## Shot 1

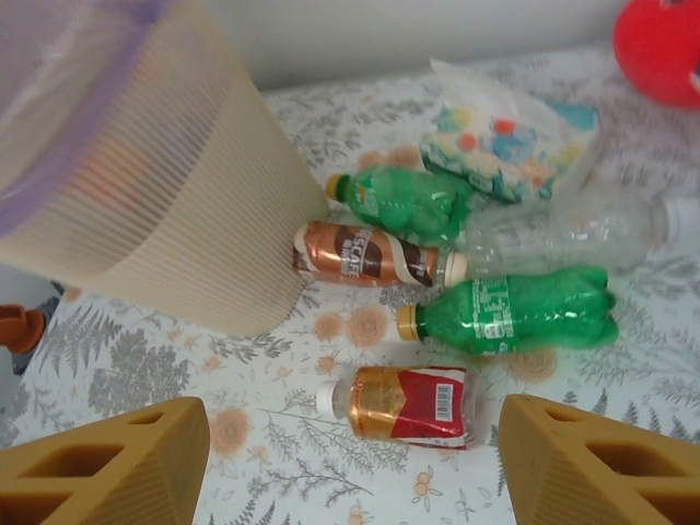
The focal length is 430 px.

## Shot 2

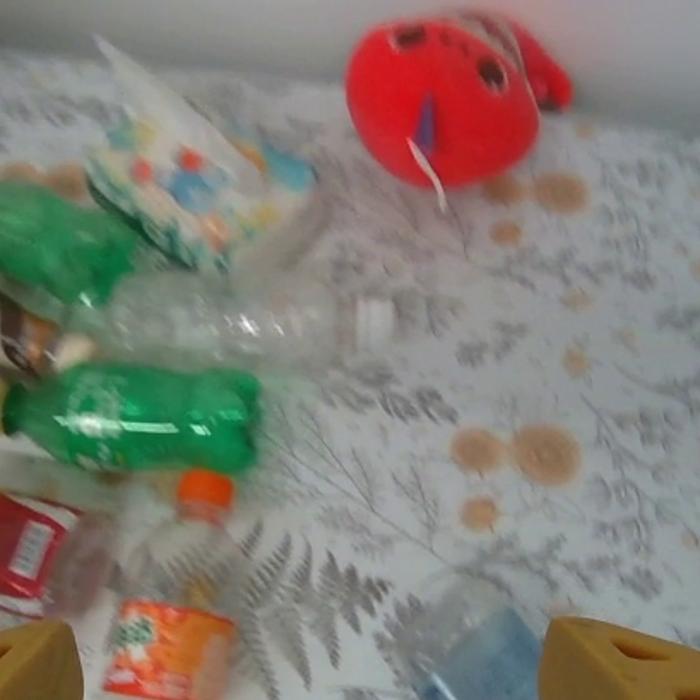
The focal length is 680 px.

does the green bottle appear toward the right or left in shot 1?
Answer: right
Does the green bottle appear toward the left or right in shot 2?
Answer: left
